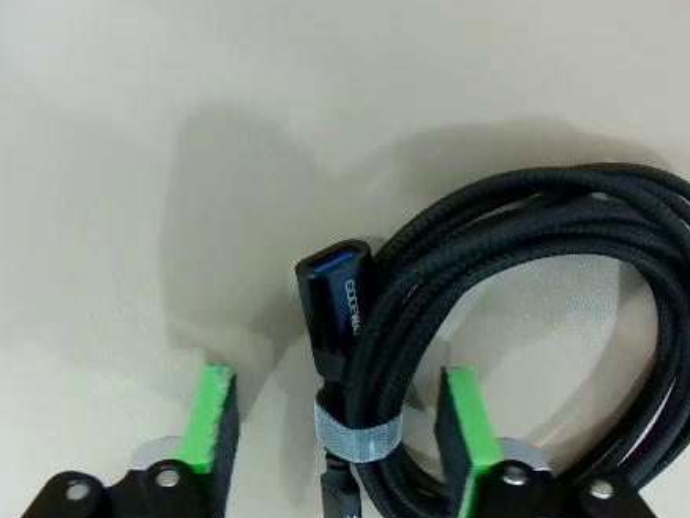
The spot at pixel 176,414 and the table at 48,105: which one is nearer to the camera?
the table at 48,105
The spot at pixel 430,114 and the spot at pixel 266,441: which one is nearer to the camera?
the spot at pixel 430,114
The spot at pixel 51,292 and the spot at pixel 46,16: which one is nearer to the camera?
the spot at pixel 46,16
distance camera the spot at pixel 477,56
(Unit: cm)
12.7 centimeters
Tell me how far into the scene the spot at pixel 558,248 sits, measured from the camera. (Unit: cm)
12.9 centimeters
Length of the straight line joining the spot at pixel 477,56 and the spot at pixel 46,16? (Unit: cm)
10.2 centimeters
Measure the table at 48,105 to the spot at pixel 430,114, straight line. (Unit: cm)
9.1 centimeters
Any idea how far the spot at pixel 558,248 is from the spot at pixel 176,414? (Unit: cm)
11.1 centimeters
